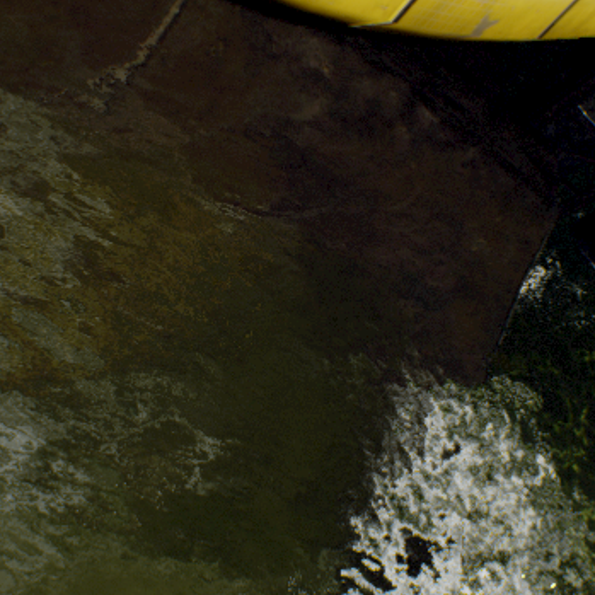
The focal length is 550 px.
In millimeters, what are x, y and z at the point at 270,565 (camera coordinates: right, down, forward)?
(-89, 802, 1712)

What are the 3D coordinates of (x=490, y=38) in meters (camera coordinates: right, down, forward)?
(0.48, -0.65, 1.34)

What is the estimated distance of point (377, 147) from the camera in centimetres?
174

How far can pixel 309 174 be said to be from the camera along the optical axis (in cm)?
165

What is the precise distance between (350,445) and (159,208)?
0.83 m

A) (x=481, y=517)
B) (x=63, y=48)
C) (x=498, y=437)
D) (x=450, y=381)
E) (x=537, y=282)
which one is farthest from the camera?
(x=498, y=437)

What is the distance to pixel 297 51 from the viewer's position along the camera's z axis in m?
1.62

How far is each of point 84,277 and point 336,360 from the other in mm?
735

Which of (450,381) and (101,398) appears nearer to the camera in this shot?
(101,398)

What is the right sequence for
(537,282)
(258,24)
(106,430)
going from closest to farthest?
(106,430), (258,24), (537,282)

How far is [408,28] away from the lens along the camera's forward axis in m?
1.22

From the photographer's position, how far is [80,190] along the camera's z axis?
52.5 inches

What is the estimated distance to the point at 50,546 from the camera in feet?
4.16

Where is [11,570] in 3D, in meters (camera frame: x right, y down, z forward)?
(-0.63, 0.59, 1.20)

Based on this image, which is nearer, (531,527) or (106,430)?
(106,430)

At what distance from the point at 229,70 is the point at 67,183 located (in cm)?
58

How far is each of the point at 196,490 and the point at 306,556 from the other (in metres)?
0.45

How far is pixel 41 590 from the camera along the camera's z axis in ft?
4.05

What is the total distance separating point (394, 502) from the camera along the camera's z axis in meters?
1.56

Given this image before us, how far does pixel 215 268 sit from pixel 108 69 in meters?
0.62

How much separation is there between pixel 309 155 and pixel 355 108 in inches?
8.8

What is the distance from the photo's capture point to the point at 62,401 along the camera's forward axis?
1.17m

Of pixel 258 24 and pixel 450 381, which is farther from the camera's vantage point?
pixel 450 381
